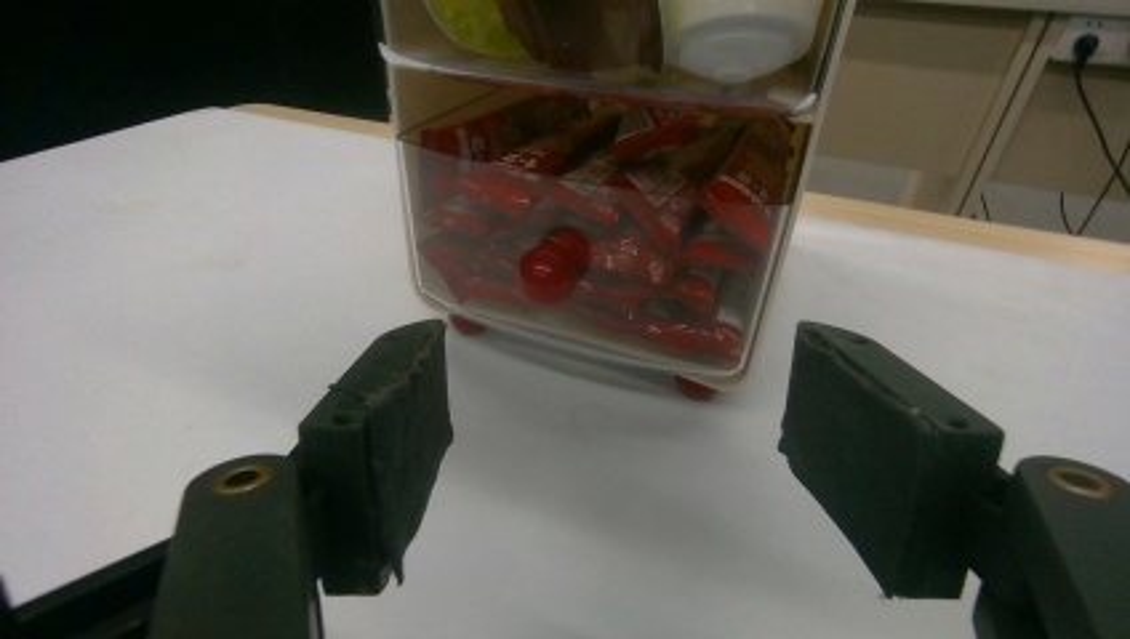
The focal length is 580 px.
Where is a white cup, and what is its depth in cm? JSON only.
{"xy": [736, 38], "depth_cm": 13.3}
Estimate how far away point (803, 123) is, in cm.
14.1
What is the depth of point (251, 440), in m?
0.19
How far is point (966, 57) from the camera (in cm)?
123.0
